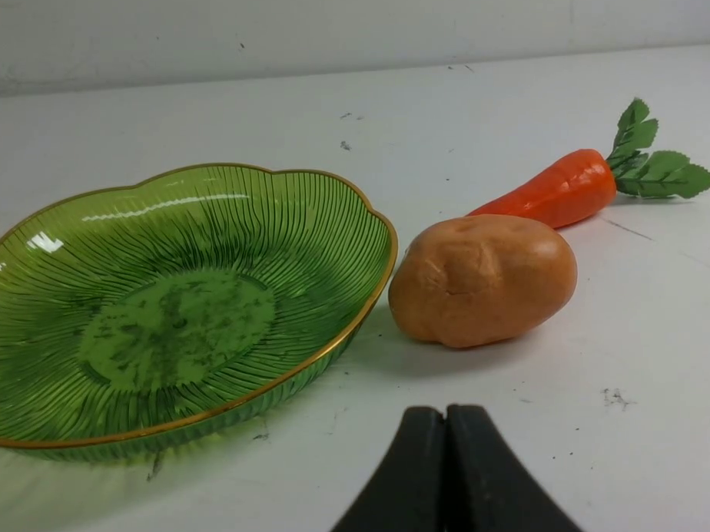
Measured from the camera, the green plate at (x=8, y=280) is 0.418 m away.
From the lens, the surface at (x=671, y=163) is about 0.447 m away.
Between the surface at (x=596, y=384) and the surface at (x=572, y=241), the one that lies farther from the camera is the surface at (x=572, y=241).
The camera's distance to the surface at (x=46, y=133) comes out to 0.698 m.
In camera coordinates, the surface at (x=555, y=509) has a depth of 0.080 m.
